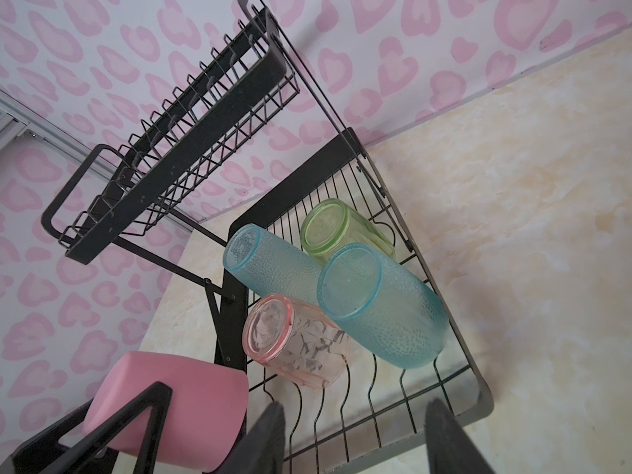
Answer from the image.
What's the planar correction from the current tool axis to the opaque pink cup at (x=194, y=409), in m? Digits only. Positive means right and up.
(-0.130, -0.122)
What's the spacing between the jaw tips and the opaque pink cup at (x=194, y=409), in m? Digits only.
0.201
